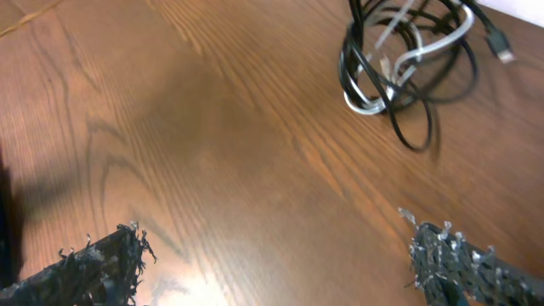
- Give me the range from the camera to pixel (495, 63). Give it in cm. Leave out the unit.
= 34.7
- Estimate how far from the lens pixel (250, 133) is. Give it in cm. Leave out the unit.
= 38.0
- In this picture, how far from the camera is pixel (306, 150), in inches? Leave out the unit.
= 13.7
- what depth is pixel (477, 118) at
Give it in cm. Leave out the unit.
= 31.8
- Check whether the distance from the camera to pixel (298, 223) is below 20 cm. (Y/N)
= N
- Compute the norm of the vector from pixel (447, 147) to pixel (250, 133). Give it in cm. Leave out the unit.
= 23.9
